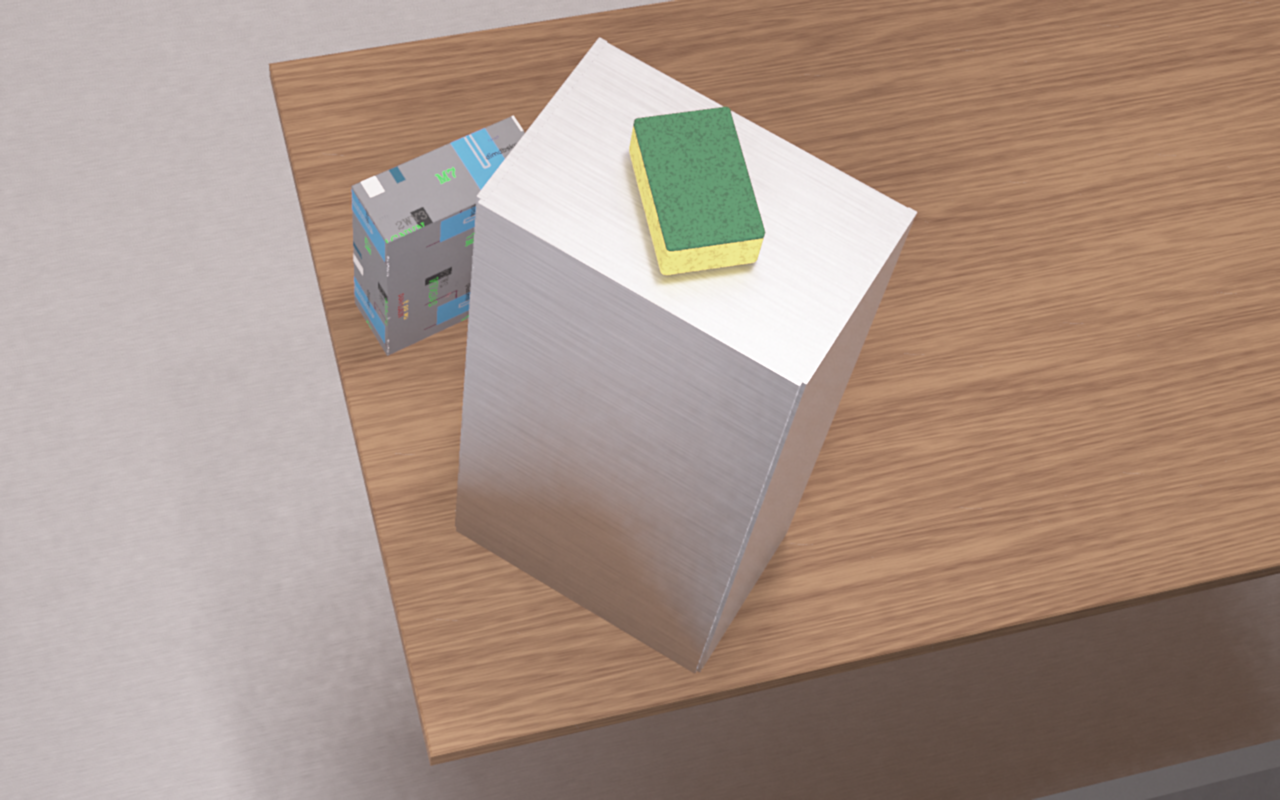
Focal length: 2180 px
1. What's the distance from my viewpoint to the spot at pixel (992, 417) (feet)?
7.0 feet
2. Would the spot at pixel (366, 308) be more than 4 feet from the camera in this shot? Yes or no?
yes
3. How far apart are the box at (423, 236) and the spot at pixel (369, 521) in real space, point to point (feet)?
3.3 feet
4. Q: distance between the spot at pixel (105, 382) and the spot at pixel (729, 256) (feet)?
5.4 feet
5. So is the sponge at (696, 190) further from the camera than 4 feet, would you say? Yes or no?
yes
